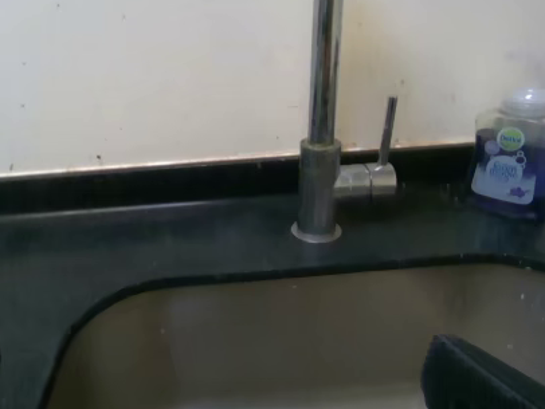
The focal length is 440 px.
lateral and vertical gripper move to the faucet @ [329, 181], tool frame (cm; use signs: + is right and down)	(11, 11)
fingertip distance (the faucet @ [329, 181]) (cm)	34
